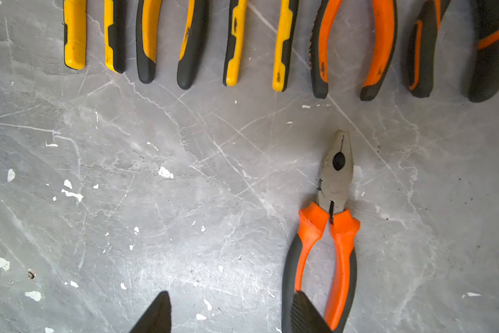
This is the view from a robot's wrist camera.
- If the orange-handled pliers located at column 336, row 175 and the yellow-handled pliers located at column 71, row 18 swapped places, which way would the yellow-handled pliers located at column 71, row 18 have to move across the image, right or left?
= right
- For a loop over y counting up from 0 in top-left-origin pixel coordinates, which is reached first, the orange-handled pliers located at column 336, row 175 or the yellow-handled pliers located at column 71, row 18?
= the yellow-handled pliers
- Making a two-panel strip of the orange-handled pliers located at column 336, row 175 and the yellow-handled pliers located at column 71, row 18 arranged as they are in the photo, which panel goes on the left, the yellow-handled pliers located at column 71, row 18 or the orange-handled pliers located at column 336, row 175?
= the yellow-handled pliers
